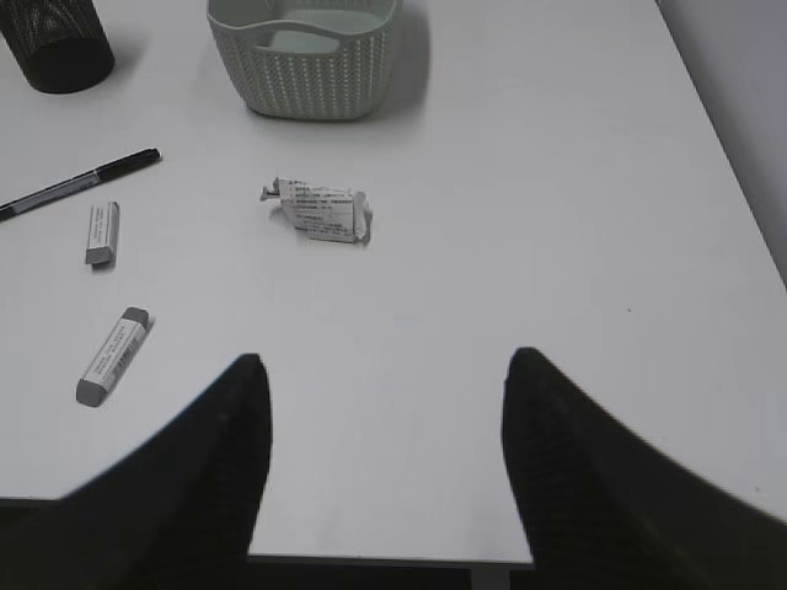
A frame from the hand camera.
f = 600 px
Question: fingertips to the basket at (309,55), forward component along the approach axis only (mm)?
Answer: Approx. 392 mm.

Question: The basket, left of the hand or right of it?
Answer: Going by the photo, left.

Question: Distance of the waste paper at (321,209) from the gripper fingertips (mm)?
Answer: The gap is 315 mm.

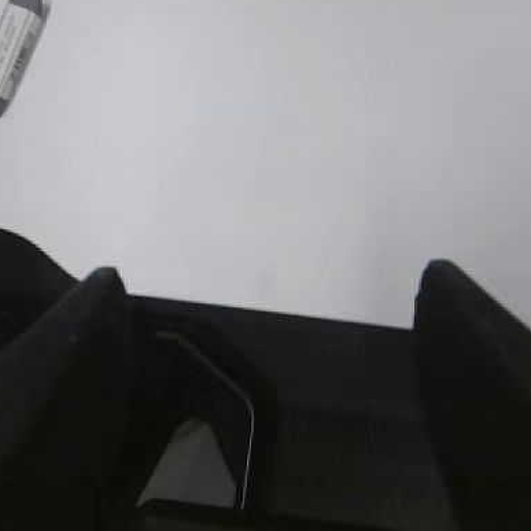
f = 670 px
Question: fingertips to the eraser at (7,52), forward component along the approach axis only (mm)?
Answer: Approx. 239 mm.

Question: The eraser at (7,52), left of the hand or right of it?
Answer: Going by the photo, left.

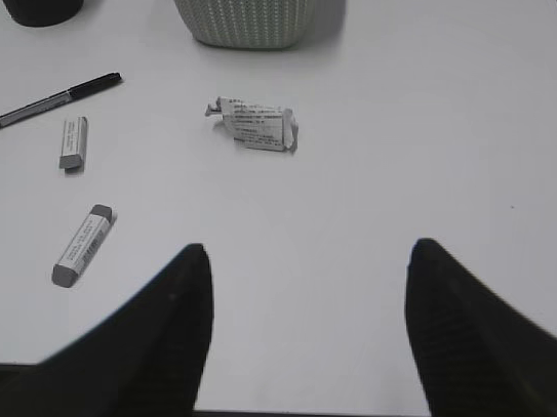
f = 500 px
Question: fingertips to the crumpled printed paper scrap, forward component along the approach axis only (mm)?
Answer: Approx. 308 mm.

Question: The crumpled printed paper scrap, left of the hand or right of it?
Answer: Going by the photo, left.

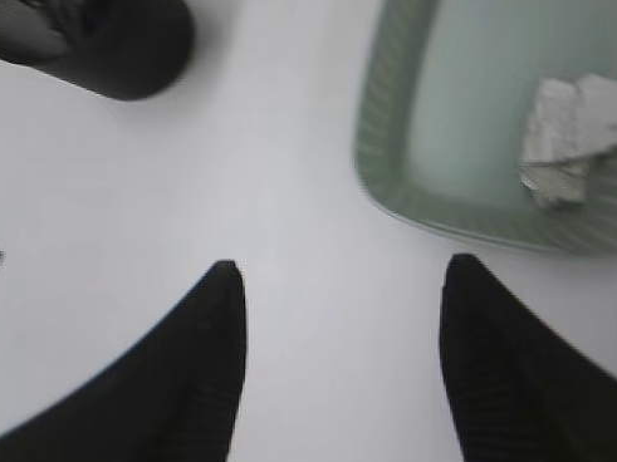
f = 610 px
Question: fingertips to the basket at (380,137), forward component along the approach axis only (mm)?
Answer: Approx. 219 mm.

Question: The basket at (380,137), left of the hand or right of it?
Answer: Going by the photo, right.

